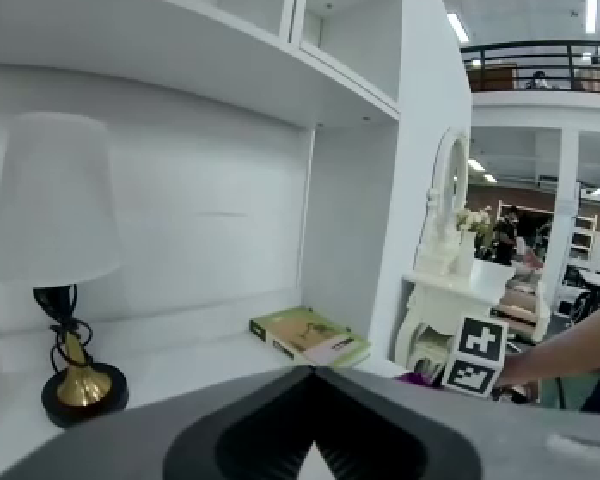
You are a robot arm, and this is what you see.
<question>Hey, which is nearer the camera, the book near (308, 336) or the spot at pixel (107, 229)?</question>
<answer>The spot at pixel (107, 229).</answer>
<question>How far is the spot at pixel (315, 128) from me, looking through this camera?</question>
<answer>60.6 centimeters.</answer>
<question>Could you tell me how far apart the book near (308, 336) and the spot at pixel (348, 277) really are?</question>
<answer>15.8 centimeters.</answer>
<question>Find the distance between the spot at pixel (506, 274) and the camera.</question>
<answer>134.5 centimeters.</answer>
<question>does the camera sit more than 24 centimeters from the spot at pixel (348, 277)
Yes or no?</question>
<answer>Yes.</answer>
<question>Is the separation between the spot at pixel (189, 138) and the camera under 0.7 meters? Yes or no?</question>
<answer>Yes.</answer>
